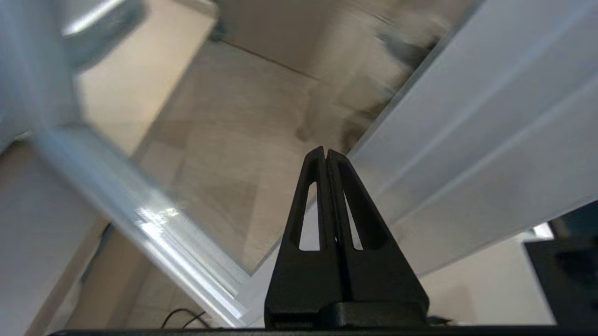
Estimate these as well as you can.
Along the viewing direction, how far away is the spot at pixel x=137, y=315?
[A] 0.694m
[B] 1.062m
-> [B] 1.062m
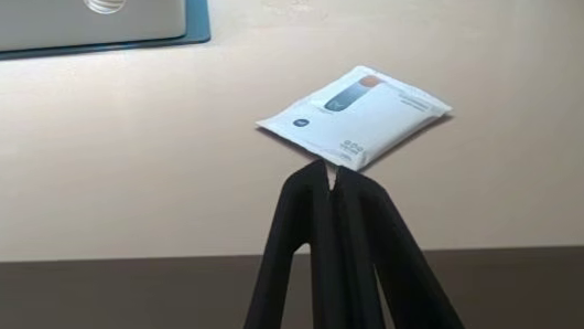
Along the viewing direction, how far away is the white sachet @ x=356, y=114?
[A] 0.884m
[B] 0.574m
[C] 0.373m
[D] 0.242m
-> [B] 0.574m
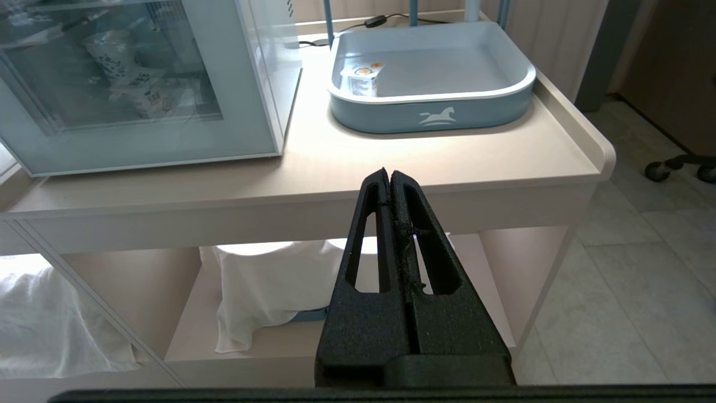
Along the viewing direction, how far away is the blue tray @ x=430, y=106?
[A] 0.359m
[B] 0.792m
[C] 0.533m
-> [C] 0.533m
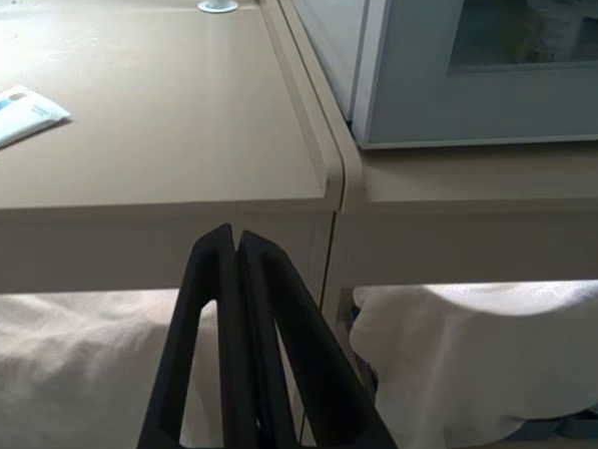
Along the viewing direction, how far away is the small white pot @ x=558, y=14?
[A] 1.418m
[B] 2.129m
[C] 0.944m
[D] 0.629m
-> [D] 0.629m
